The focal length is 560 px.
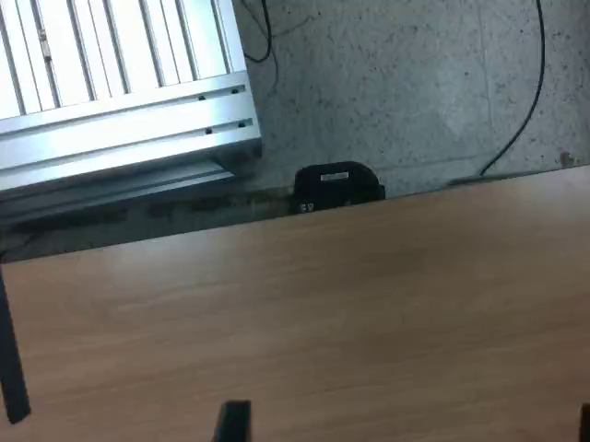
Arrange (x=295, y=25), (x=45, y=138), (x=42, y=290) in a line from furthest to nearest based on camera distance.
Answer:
(x=295, y=25)
(x=42, y=290)
(x=45, y=138)

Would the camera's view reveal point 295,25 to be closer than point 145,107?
No

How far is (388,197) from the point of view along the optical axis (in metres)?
1.286

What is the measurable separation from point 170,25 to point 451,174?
91.6 cm

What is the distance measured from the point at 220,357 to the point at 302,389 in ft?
0.293

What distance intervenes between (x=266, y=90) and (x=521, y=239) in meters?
0.801

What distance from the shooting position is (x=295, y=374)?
0.572 m

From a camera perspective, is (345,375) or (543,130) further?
(543,130)

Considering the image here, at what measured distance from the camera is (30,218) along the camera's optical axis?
1.153m

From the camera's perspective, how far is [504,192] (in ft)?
1.880

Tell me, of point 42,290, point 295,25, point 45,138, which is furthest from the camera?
point 295,25

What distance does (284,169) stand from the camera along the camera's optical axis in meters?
1.267

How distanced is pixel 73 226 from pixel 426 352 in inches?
36.30

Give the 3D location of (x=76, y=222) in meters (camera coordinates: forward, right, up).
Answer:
(1.248, -0.478, 0.001)

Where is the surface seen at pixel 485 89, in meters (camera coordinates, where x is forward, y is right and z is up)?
(1.286, 0.433, 0.302)

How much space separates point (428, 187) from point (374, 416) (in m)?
0.799

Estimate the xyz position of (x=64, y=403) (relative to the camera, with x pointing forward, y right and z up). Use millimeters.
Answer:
(561, -227, -179)

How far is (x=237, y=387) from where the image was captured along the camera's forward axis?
56.9cm

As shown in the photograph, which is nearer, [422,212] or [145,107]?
[145,107]

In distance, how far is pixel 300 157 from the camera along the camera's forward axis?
1267 millimetres

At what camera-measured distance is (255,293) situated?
0.565 m

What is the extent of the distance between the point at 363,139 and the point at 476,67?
30.0 cm

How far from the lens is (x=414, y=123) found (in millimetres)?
1279
